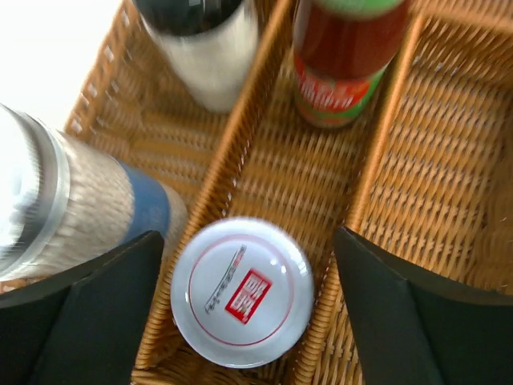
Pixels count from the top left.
sideways offset the spot located at (204, 48) vs gripper
Answer in centimetres. Round it.
2 left
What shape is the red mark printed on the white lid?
A rectangle
Estimate the distance from the fingertips to the white-lidded jar located at (242, 291). Answer in centimetres. Round it. Leave out the unit.
3
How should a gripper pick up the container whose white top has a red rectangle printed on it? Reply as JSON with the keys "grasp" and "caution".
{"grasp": "close the fingers around opposite sides of the lid and lift straight up", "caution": "avoid catching the woven dividers beside it"}
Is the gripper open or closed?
The gripper is open.
